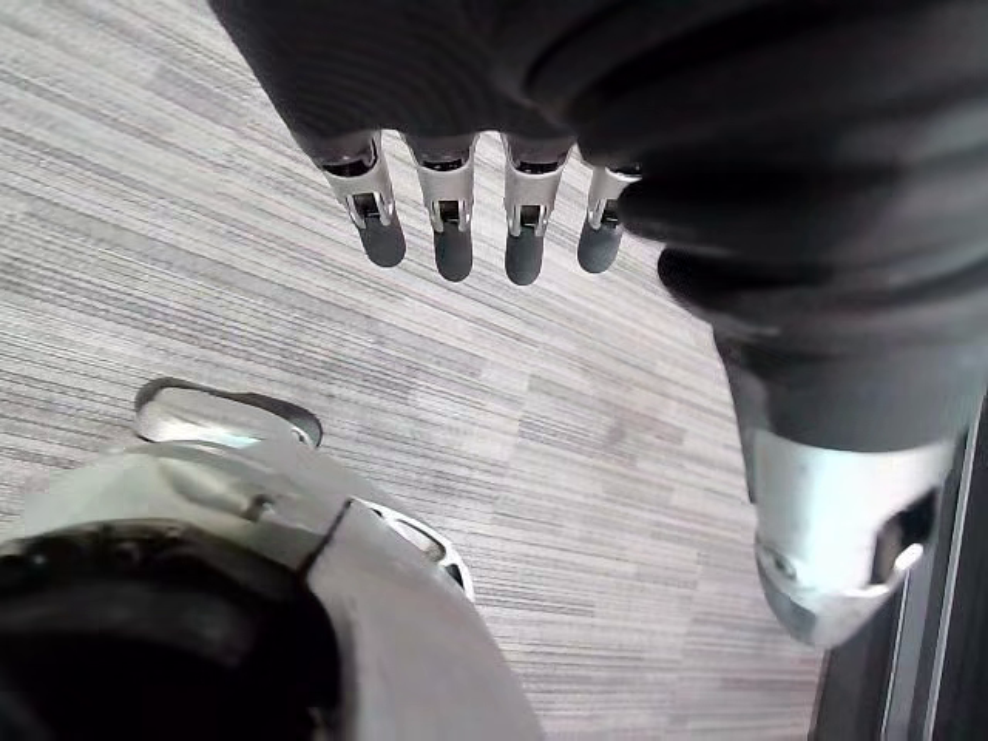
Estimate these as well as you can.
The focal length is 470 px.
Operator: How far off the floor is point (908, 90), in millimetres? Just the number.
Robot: 572
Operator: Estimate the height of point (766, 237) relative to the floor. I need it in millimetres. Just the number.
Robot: 558
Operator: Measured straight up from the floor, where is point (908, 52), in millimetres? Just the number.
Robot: 573
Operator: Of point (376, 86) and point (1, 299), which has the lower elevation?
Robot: point (1, 299)
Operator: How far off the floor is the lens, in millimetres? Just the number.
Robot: 592
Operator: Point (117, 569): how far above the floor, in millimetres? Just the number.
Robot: 456
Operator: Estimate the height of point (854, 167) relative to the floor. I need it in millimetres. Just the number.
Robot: 567
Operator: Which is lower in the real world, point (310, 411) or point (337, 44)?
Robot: point (310, 411)
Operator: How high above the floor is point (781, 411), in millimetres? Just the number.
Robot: 548
